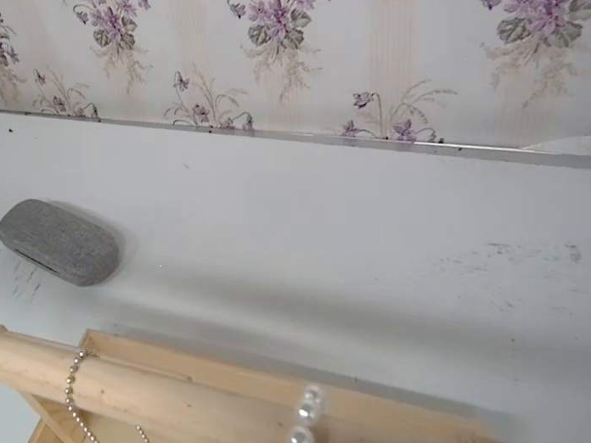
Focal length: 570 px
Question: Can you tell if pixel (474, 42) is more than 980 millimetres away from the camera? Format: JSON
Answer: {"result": false}

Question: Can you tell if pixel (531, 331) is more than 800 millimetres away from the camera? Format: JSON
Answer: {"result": false}

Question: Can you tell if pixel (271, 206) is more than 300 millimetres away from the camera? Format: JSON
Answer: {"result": true}

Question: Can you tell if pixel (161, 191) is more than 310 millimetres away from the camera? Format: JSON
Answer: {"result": true}

